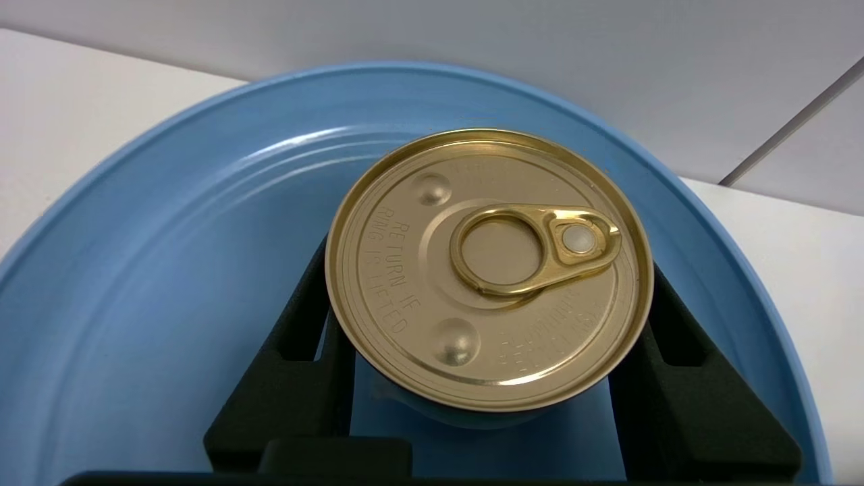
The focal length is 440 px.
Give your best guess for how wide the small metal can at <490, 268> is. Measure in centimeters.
6.6 cm
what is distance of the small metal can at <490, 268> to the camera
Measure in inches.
3.5 in
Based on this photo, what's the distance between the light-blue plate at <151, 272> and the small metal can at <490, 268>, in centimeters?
10.5 cm
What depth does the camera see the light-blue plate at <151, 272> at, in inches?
5.1 in
